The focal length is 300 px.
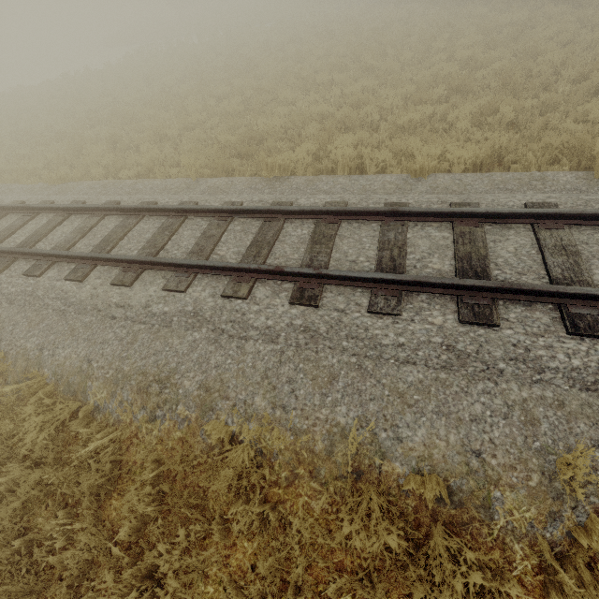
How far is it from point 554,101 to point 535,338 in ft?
26.2

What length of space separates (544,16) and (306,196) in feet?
56.1

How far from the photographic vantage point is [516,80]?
8.48 meters

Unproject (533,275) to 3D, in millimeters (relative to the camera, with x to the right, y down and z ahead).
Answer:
(3035, -309, 3877)

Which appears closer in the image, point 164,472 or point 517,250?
point 164,472

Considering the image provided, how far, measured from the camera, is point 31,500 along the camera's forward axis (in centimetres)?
333

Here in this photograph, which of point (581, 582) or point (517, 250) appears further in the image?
point (517, 250)

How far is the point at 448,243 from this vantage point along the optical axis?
450 centimetres

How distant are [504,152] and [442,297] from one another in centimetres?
490

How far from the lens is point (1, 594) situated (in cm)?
295

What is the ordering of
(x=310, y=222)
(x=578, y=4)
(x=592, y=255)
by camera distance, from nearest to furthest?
(x=592, y=255), (x=310, y=222), (x=578, y=4)

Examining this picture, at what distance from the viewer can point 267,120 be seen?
33.8 ft

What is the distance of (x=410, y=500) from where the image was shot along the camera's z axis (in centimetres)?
298

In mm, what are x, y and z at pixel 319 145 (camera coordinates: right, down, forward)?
(546, -4181, 8133)

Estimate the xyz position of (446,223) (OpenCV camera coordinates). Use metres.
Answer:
(2.37, -1.22, 4.81)

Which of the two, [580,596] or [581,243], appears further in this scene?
[581,243]

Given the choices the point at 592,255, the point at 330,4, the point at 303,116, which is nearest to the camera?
the point at 592,255

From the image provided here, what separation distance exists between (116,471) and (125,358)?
1.41 m

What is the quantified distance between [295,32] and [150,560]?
24945 millimetres

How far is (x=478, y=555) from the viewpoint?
248 centimetres

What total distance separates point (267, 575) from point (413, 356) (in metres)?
2.54

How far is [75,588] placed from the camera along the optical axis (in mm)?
3104

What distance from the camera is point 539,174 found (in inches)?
217
